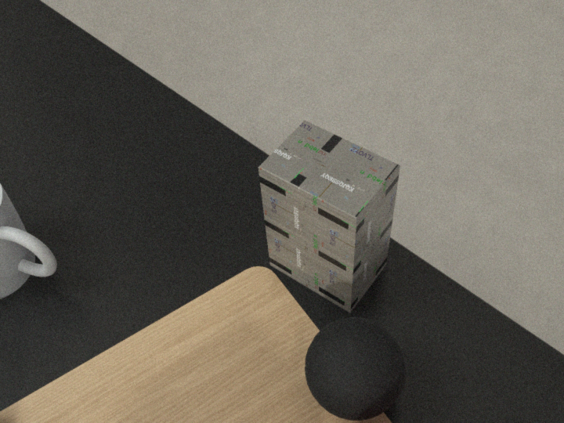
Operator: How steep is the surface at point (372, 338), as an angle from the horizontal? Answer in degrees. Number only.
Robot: 22
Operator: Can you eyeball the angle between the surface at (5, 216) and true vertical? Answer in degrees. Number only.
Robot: 1
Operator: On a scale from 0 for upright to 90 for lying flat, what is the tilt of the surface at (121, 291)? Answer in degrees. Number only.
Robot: 90
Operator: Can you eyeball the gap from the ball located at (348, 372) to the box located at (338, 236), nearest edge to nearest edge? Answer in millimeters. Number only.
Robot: 26
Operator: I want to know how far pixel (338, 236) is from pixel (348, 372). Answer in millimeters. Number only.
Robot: 89
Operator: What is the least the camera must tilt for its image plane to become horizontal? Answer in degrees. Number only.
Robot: 38
